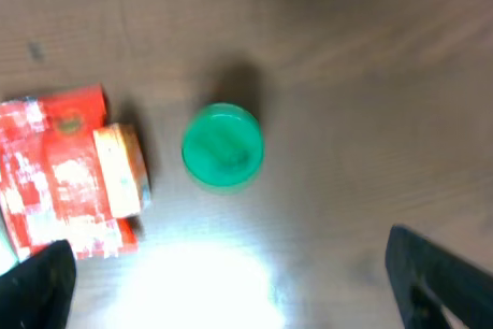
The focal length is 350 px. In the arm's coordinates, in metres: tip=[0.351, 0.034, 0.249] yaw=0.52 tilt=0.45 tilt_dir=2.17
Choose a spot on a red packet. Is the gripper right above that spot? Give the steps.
Red packet: at (46, 167)
Spot straight below the gripper: (230, 184)
Gap right in the picture ≈ -0.172 m
Gap up in the picture ≈ 0.008 m
Picture right, in the arm's axes = (cos(yaw), sin(yaw)) = (cos(0.52), sin(0.52)) = (0.868, 0.497)
Picture up, in the arm's axes = (-sin(yaw), cos(yaw)) = (-0.497, 0.868)
Move = gap right * picture right + gap up * picture up = -0.172 * (0.868, 0.497) + 0.008 * (-0.497, 0.868) = (-0.153, -0.079) m
Goal = tip + move = (0.351, 0.034) + (-0.153, -0.079) = (0.198, -0.045) m
Length of the move = sqrt((-0.153)^2 + (-0.079)^2) = 0.172 m
Lined up (within 0.02 m)? 0.172 >= 0.02, so no
